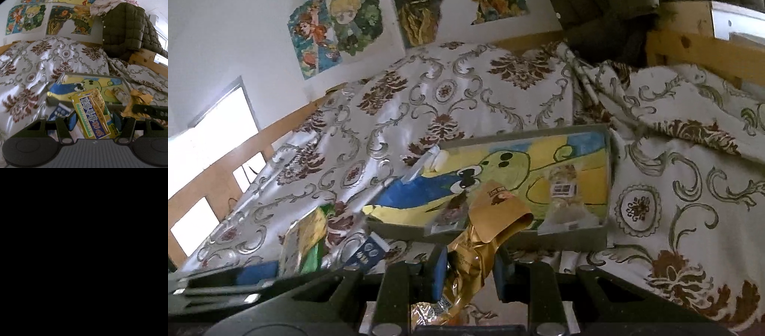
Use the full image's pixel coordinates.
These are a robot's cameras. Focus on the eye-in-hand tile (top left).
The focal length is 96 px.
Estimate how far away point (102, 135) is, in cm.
12.0
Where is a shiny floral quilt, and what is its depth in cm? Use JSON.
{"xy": [29, 72], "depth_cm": 43.1}
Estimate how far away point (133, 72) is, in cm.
59.9
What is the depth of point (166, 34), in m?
1.26
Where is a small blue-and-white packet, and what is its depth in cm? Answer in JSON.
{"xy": [61, 111], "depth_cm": 28.1}
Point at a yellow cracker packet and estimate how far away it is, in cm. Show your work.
Pixel: (93, 116)
Edges: (80, 122), (108, 110)
Size in the image = √((108 - 80)² + (122 - 110)²) = 30 px
Real size ≈ 4.5 cm
Distance = focal length · real size / size in the image = 96 · 4.5 / 30 = 14.4 cm
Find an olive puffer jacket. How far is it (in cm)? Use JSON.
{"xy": [126, 29], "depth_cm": 67.7}
